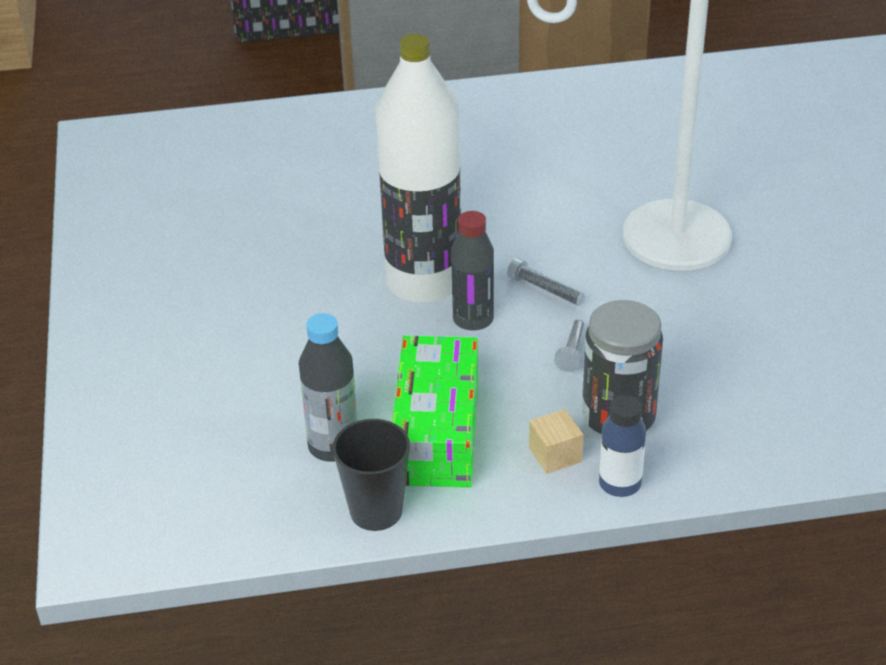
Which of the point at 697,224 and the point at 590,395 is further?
the point at 697,224

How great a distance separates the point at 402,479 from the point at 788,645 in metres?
1.235

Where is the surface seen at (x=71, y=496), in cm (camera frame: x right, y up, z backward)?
(-36.9, -16.3, -156.1)

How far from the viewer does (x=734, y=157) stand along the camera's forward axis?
1.970 meters

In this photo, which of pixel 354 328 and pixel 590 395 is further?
pixel 354 328

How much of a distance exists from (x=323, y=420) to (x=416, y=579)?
3.690ft

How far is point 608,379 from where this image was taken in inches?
60.94

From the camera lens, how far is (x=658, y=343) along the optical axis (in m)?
1.544

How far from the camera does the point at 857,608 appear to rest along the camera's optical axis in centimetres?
255.8

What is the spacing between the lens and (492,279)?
1704mm

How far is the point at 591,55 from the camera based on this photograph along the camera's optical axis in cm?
314.1

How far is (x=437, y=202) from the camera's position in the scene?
1686mm

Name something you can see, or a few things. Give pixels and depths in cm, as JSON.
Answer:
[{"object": "bottle", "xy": [325, 386], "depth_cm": 151.9}, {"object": "jar", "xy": [622, 360], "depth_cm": 152.9}]

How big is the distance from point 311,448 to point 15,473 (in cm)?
139.8

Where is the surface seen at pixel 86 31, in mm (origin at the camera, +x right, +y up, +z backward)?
(-907, 764, -3990)

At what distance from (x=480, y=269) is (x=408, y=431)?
23.4 centimetres

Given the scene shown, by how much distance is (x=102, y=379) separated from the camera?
1689 mm

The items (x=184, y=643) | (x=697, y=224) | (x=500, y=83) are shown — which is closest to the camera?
(x=697, y=224)
